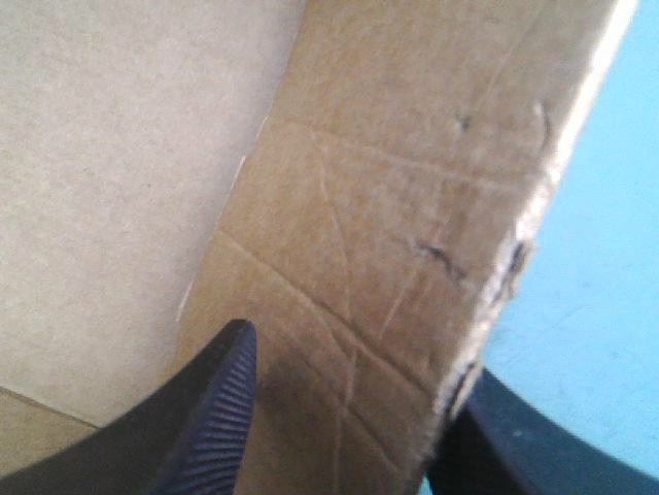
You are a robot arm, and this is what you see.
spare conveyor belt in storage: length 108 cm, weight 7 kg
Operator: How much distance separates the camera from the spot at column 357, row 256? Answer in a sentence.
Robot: The camera is 111mm from the spot at column 357, row 256.
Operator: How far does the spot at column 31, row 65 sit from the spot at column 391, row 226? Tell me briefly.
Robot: Estimated: 153mm.
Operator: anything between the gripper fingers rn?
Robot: edge of a brown panel
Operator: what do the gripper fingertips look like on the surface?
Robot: They're dark with parallel ridges running across them.
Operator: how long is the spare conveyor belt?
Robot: 108 cm
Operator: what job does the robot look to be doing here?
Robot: handling a piece of cardboard
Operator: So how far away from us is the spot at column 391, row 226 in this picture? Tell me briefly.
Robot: About 106mm.
